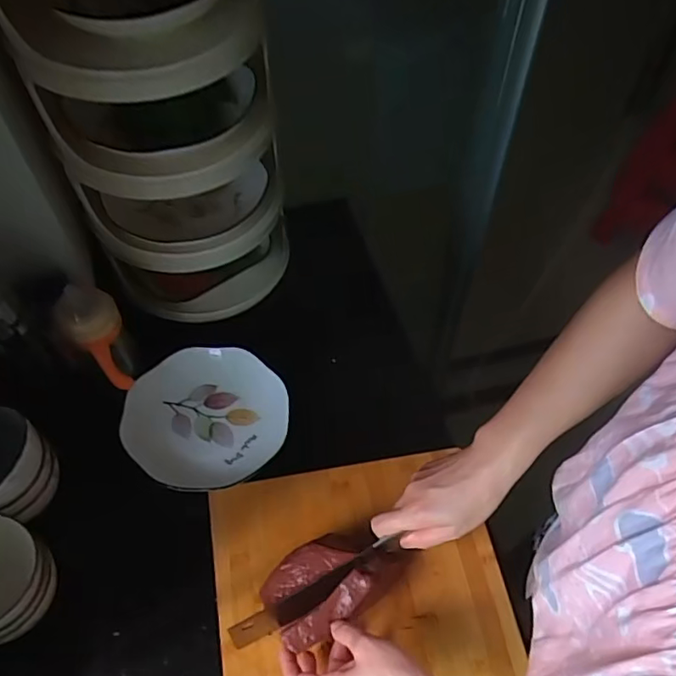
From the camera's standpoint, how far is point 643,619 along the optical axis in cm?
28.4

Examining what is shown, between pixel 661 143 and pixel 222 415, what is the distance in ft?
5.001

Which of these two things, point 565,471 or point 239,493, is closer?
point 565,471

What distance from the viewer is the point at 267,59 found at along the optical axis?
2.213 ft

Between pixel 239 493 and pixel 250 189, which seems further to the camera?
pixel 250 189

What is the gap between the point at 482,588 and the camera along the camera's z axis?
547 mm

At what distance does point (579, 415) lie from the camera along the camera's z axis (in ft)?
1.528

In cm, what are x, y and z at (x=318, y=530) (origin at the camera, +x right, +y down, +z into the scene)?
(-2.1, 21.2, 59.9)

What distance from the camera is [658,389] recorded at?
1.165 feet

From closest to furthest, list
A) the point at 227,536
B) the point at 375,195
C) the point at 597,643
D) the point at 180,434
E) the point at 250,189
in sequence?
the point at 597,643, the point at 227,536, the point at 180,434, the point at 250,189, the point at 375,195

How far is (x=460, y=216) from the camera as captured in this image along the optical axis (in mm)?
1271

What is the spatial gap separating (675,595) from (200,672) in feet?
1.422

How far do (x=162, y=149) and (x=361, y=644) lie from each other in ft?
1.639

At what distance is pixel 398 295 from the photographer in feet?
4.579

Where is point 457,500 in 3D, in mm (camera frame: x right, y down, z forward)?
(102, 140, 469)

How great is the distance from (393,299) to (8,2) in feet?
3.170

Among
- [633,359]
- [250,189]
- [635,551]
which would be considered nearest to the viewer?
[635,551]

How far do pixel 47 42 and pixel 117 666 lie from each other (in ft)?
1.864

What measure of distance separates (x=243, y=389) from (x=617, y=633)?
1.649ft

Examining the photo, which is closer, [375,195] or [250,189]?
[250,189]

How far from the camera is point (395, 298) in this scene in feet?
4.593

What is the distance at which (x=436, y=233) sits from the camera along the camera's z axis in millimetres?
1269

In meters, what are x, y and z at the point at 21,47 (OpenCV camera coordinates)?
(-0.274, -0.243, 0.561)
